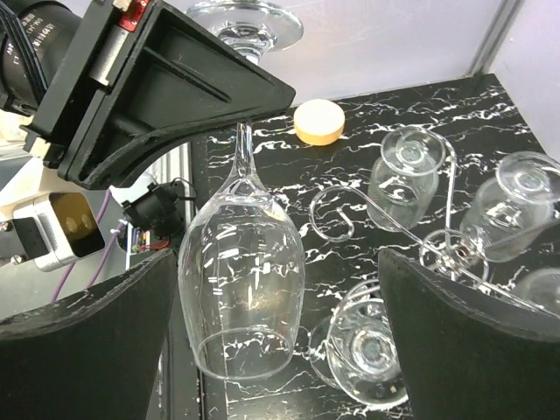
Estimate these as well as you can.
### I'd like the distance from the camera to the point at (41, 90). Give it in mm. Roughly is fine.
~171 mm

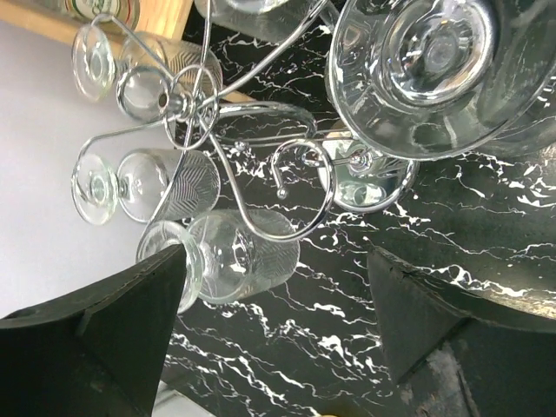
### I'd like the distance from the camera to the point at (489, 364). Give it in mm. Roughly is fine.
~65 mm

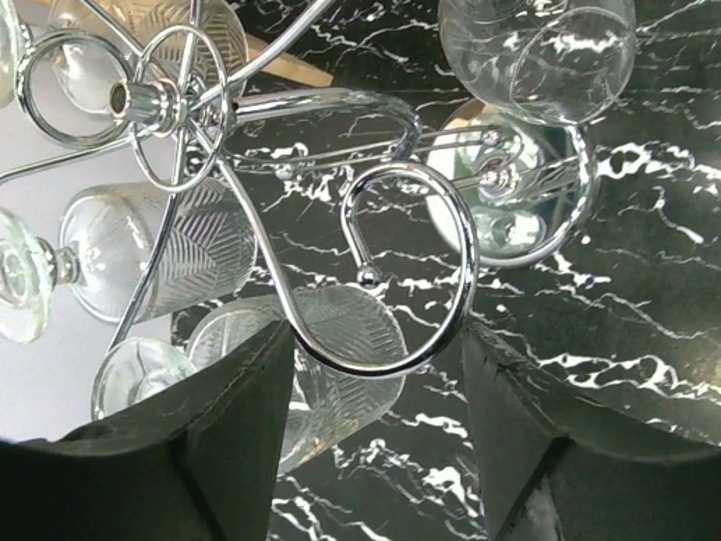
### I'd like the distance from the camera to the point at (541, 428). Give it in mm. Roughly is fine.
~81 mm

